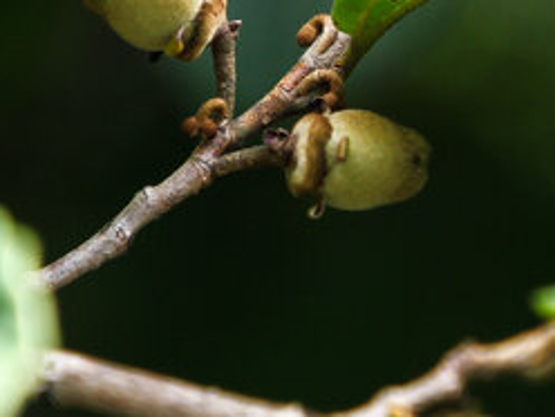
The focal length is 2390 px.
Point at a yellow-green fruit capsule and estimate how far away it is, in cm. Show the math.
Location: (356, 160)
Opposite edges: (294, 155), (428, 164)
Span in pixels = sqrt((428 - 294)^2 + (164 - 155)^2) = 134 px
Actual span: about 1.3 cm
Distance from the camera = focal length * actual span / span in pixels = 2390 * 1.3 / 134 = 23.2 cm
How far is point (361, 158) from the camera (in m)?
0.225
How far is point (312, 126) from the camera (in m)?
0.224
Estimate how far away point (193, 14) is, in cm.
23.9
